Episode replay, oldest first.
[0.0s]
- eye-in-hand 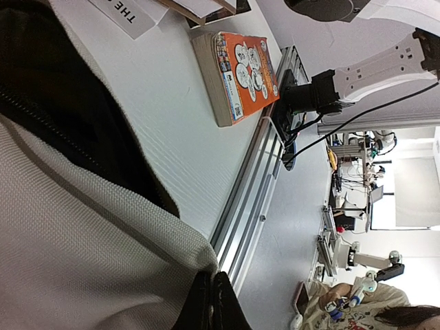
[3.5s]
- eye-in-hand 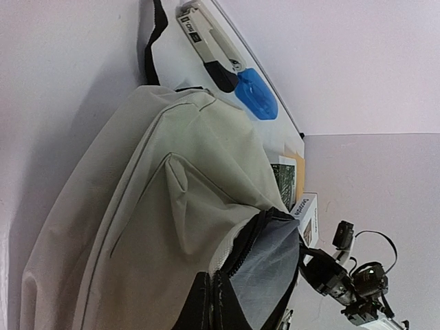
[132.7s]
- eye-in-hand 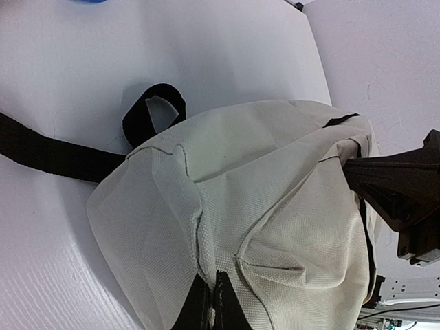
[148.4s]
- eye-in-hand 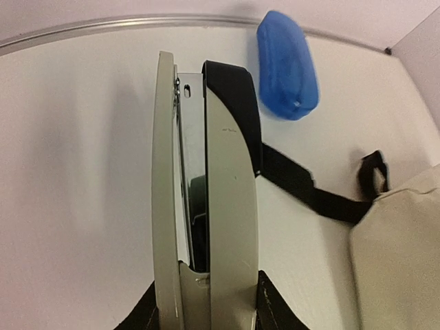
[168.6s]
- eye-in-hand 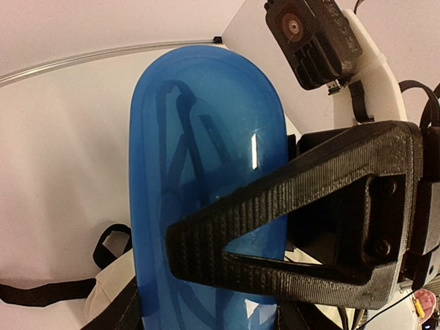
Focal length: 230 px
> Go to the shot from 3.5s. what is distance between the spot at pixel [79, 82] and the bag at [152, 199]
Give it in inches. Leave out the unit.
4.7
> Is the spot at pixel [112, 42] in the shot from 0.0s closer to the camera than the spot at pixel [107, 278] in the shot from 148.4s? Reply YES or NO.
NO
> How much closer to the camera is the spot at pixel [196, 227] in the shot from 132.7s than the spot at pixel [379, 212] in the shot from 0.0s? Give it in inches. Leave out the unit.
167.6
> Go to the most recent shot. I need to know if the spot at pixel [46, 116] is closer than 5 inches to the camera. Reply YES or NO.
NO
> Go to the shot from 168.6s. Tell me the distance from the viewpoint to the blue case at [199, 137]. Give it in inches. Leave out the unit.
2.7
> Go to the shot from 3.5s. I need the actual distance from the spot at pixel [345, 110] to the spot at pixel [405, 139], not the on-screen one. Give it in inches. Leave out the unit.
13.2
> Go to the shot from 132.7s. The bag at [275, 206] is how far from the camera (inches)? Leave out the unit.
4.7
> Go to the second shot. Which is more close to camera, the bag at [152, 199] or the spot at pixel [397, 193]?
bag at [152, 199]
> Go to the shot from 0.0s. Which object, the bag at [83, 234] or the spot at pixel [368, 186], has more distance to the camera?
spot at pixel [368, 186]
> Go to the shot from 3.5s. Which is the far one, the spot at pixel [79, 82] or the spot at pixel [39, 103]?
spot at pixel [79, 82]
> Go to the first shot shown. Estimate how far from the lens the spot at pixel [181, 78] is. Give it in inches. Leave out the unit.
10.7
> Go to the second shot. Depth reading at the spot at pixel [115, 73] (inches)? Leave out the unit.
8.0
